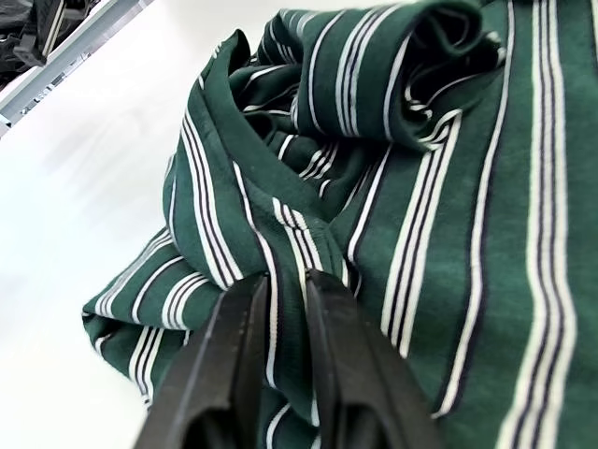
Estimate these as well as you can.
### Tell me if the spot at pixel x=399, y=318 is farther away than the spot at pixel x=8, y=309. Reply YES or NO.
NO

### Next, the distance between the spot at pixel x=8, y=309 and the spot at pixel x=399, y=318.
Between the spot at pixel x=8, y=309 and the spot at pixel x=399, y=318, the distance is 28.8 centimeters.

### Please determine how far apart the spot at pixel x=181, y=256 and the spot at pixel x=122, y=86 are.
The vector from the spot at pixel x=181, y=256 to the spot at pixel x=122, y=86 has a length of 31.3 centimeters.

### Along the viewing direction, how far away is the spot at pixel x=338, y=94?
In this image, the depth of the spot at pixel x=338, y=94 is roughly 12.1 centimeters.

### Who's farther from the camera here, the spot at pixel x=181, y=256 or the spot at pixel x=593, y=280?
Of the spot at pixel x=181, y=256 and the spot at pixel x=593, y=280, the one with the larger depth is the spot at pixel x=181, y=256.

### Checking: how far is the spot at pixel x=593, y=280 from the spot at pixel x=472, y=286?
Taking depth into account, the spot at pixel x=593, y=280 and the spot at pixel x=472, y=286 are 3.6 centimeters apart.

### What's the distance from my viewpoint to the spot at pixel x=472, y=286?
By my estimate, the spot at pixel x=472, y=286 is 9.1 centimeters from the camera.

